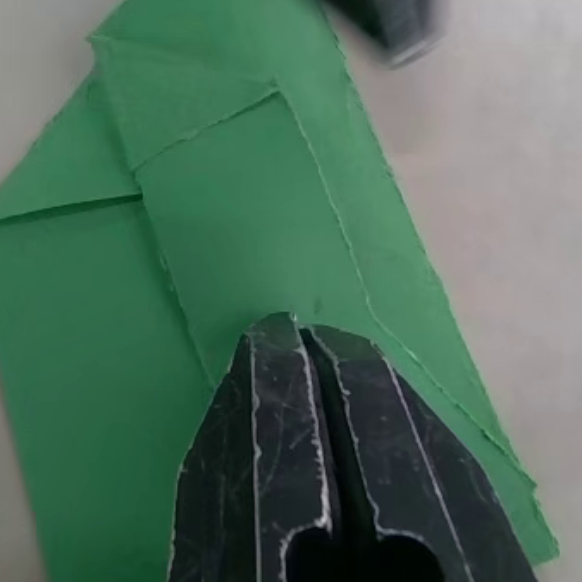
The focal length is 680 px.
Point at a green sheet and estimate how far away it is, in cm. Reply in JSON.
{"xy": [209, 190], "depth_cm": 11.4}
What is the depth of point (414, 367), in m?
0.105
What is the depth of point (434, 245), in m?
0.116
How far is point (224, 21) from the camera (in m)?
0.126
